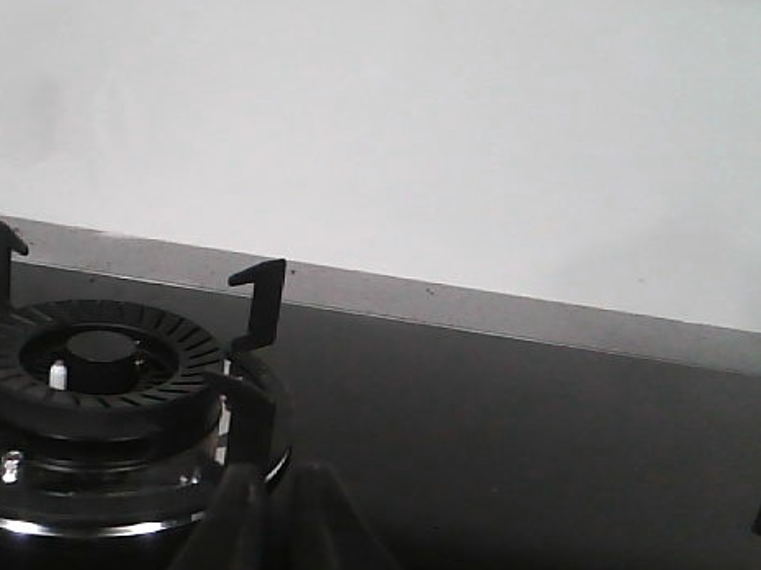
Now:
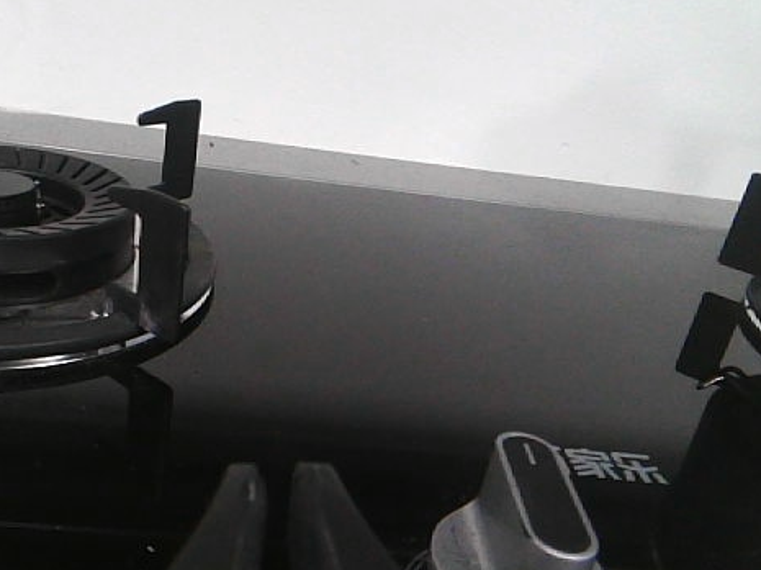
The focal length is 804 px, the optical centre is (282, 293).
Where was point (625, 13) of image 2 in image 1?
[703, 160]
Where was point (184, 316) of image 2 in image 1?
[267, 478]
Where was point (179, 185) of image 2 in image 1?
[263, 335]
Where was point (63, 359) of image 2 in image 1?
[155, 527]
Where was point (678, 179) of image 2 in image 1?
[759, 318]
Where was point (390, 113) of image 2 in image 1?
[466, 246]
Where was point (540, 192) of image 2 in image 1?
[616, 329]
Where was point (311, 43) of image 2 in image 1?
[392, 180]
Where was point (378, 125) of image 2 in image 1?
[454, 256]
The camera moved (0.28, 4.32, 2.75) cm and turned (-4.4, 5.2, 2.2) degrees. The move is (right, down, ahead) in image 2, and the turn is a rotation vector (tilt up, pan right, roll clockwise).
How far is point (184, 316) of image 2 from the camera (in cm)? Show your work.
In image 1: (267, 478)
Lens distortion: small
With the camera's turn undone = (267, 478) rotated by (4.4, -5.2, -2.2) degrees = (200, 417)
Parallax in y = 417 - 316 = 101 px
Pixels from centre = 417 - 293 = 124 px
Depth = (focal length * move down - pixels from centre * move ahead) / parallax = (804 * 4.32 - 124 * 2.75) / 101 = (3473.28 - 341) / 101 = 3132.28 / 101 = 31.0 cm
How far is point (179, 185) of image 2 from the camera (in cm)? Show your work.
In image 1: (263, 335)
Lens distortion: small
With the camera's turn undone = (263, 335) rotated by (4.4, -5.2, -2.2) degrees = (190, 275)
Parallax in y = 275 - 185 = 90 px
Pixels from centre = 275 - 293 = -18 px
Depth = (focal length * move down - pixels from centre * move ahead) / parallax = (804 * 4.32 - (-18) * 2.75) / 90 = (3473.28 - (-49.5)) / 90 = 3522.78 / 90 = 39.1 cm
